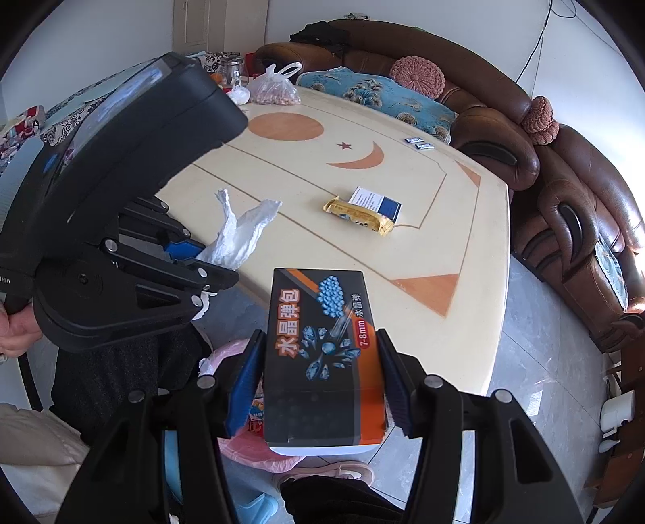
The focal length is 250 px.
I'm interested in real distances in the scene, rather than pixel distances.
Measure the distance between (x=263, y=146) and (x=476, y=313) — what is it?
0.553 meters

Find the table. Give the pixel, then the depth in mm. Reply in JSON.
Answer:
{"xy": [444, 242], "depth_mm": 415}

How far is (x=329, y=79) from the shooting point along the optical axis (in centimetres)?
114.0

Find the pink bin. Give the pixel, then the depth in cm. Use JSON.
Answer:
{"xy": [242, 448], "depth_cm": 35.9}

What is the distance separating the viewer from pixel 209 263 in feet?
0.542

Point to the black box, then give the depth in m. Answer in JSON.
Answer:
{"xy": [323, 355], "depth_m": 0.101}

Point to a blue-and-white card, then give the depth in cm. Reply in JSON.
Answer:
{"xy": [377, 204], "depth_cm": 40.9}

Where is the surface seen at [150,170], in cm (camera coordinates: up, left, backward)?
(3.5, 5.7, -6.5)

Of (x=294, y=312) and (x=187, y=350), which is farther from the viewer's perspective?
(x=187, y=350)

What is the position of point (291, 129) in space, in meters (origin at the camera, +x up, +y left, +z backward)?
(0.374, 0.072, -0.578)

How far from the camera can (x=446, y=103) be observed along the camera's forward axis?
1.160 metres

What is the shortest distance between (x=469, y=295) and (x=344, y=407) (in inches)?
14.28

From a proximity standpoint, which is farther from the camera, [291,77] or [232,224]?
[291,77]

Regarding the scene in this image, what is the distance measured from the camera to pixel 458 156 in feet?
2.166

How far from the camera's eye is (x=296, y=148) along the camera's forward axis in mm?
521

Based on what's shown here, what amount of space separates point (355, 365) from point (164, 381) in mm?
469

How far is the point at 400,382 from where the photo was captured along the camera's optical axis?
79 millimetres

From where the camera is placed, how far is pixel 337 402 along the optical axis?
0.087 metres

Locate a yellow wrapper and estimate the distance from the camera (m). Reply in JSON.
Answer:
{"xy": [359, 216], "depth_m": 0.377}

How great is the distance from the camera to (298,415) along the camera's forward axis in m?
0.084

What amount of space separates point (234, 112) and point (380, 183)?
463mm

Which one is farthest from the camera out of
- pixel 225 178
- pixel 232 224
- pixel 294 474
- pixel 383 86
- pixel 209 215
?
pixel 383 86
